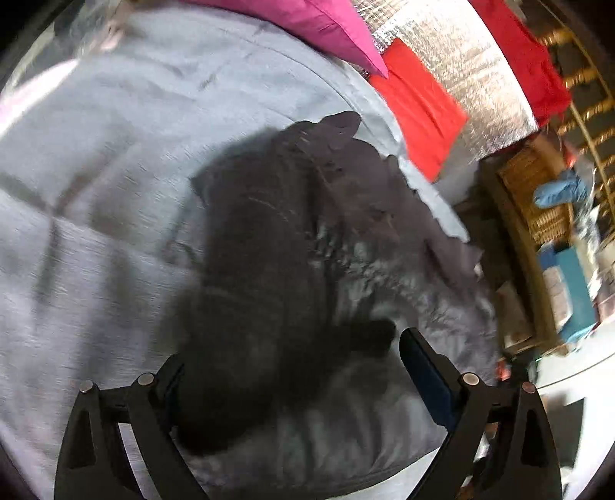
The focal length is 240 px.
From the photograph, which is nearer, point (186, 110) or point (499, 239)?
point (186, 110)

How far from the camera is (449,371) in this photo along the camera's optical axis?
0.072m

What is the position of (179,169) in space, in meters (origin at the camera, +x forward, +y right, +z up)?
(0.137, -0.088, 0.065)

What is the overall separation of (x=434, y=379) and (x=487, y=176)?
3.606 feet

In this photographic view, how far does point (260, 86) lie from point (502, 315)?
3.696ft

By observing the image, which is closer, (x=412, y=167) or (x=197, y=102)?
(x=197, y=102)

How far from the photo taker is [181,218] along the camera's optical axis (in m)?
0.127

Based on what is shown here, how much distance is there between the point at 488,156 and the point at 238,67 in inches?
41.43

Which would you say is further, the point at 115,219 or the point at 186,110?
the point at 186,110

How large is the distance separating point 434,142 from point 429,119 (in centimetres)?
8.2

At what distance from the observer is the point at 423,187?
48.8 centimetres

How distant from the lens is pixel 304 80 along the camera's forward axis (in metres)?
0.274

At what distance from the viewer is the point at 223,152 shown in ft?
0.553

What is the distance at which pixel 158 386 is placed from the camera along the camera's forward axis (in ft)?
0.208

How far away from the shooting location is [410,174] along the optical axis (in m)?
0.460

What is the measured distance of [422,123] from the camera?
0.583 m

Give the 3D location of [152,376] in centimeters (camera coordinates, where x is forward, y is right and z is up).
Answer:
(6.6, -5.6, -4.1)

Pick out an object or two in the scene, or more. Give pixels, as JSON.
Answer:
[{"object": "light grey sheet", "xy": [96, 192]}, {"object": "pink pillow", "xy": [326, 26]}, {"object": "dark grey garment", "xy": [291, 245]}]
